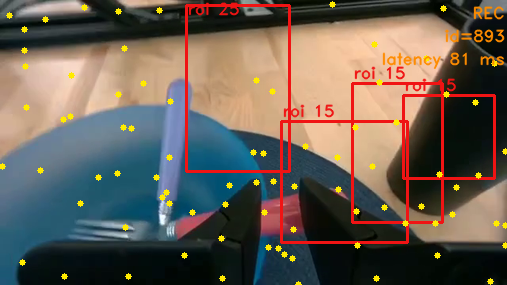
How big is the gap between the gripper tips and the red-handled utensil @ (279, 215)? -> About 0.5 in.
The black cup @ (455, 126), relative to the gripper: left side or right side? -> Hmm, right.
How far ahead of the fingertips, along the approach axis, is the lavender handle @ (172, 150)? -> Approximately 2.4 in.
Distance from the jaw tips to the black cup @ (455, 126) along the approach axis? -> 1.7 in from the fingertips.
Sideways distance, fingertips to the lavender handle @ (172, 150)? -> About 2.6 in to the left.
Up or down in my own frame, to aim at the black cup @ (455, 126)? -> That's a move up.
